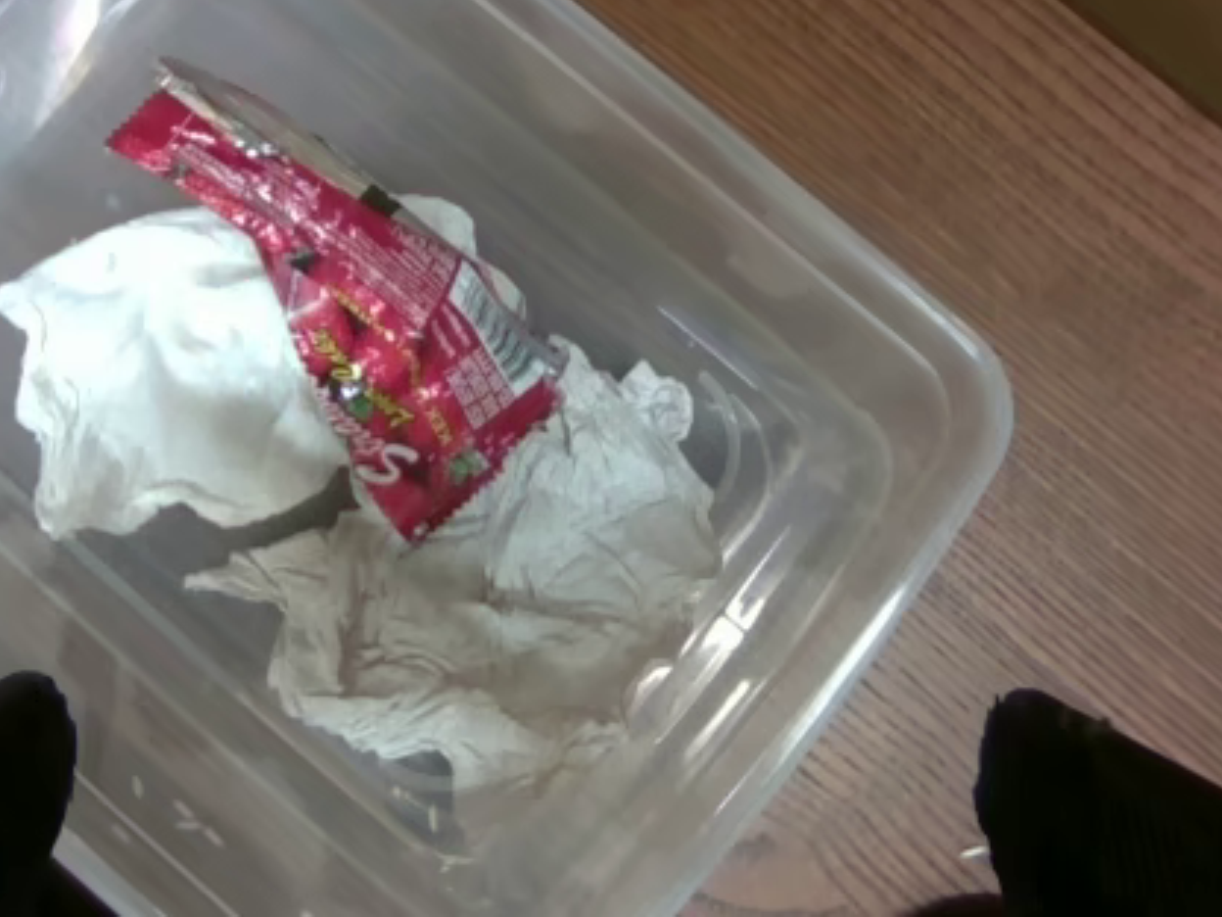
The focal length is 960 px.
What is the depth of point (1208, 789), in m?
0.071
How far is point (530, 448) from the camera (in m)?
0.262
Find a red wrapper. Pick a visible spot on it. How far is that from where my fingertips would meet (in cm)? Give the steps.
Where the fingertips would meet: at (519, 729), depth ≈ 9.5 cm
Red wrapper: at (430, 368), depth ≈ 24.8 cm
Forward = object depth - fingertip depth = 24.8 - 9.5 = 15.3 cm
Right of the fingertips ≈ -2.5 cm
Down from the fingertips ≈ -4.0 cm
Distance = sqrt(forward^2 + right^2 + down^2) = sqrt(15.3^2 + (-2.5)^2 + (-4.0)^2) = 16.0 cm
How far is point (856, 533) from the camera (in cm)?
28.0
